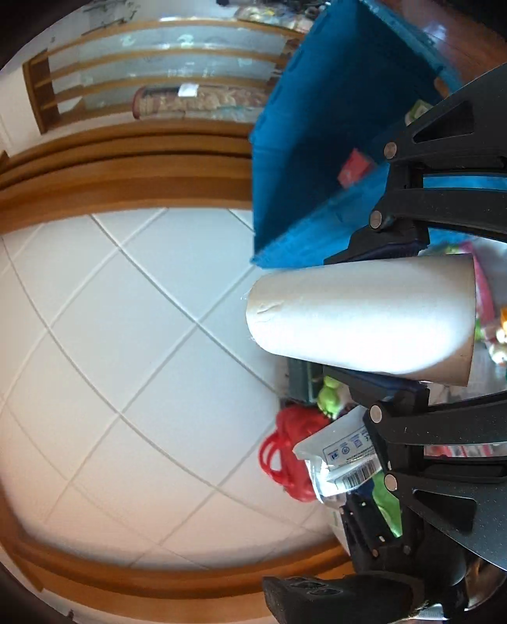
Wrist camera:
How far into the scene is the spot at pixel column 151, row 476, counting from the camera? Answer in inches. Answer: Approx. 24.6 in
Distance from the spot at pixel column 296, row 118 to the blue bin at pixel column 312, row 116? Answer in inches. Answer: Approx. 1.6 in
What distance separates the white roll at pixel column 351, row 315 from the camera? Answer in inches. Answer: Approx. 3.2 in
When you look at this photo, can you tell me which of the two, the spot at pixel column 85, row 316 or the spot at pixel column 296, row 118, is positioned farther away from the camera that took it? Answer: The spot at pixel column 85, row 316
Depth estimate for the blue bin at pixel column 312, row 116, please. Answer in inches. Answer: Approx. 17.1 in
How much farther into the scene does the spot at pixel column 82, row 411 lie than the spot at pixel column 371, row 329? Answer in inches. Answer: Approx. 20.6 in
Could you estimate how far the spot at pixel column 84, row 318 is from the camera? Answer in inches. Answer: Approx. 26.1 in
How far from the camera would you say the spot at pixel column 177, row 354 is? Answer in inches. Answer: Approx. 29.2 in
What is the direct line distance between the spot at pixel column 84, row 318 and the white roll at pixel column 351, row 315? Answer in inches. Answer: Approx. 34.6 in
